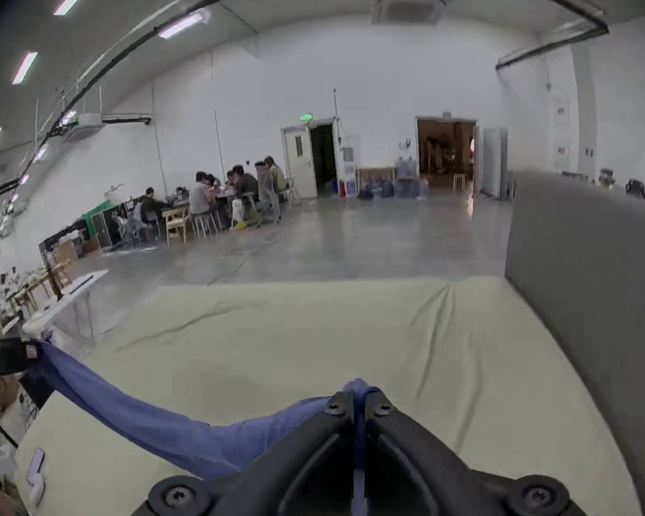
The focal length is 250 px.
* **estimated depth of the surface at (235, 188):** 456.6 centimetres
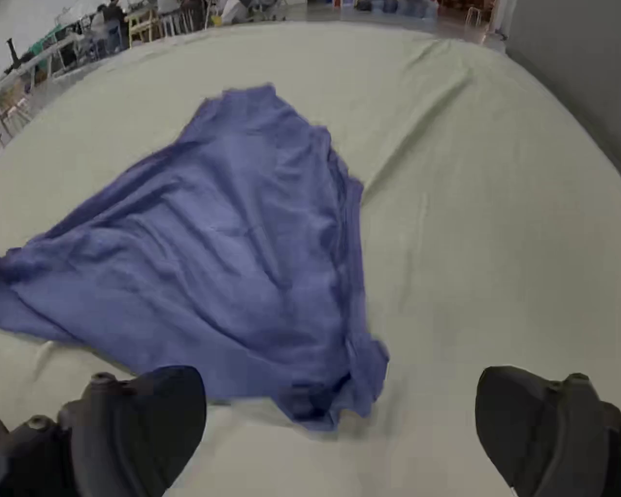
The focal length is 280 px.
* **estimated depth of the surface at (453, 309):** 20.4 centimetres
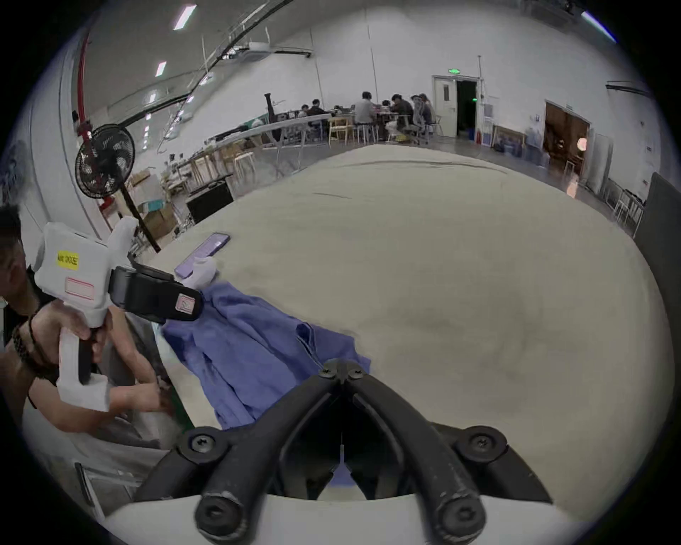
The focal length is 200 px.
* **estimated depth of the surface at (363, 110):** 344.1 centimetres
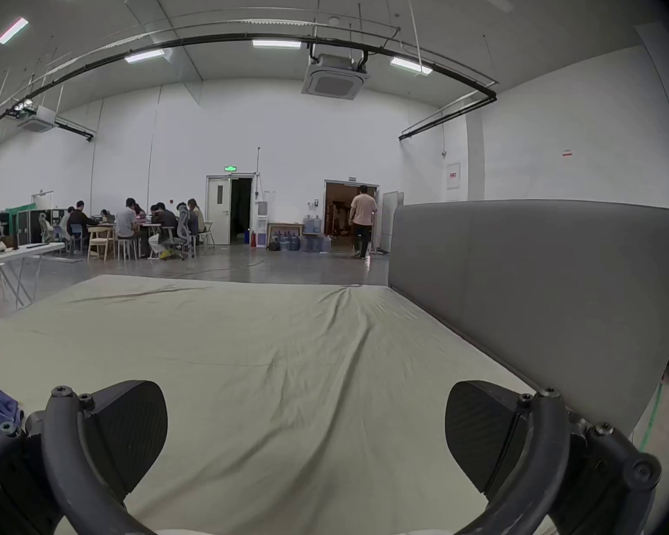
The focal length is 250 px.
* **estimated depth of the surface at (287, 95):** 621.6 centimetres
